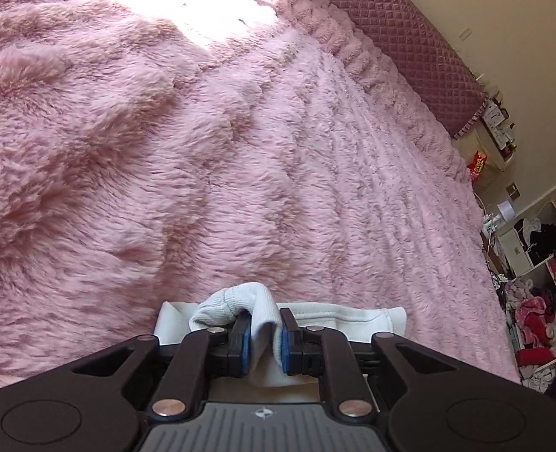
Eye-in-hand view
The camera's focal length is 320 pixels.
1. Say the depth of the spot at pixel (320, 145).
40.1 centimetres
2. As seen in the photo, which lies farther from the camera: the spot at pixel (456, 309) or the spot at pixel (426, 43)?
the spot at pixel (426, 43)
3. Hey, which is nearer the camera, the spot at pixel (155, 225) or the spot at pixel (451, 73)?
the spot at pixel (155, 225)
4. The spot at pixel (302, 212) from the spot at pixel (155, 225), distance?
14.7 centimetres
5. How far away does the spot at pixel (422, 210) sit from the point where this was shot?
62.7 centimetres
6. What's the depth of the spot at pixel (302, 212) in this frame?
27.9 centimetres
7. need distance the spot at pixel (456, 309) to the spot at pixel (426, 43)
154.6 centimetres
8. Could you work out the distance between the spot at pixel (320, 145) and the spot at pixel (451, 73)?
159.0 centimetres
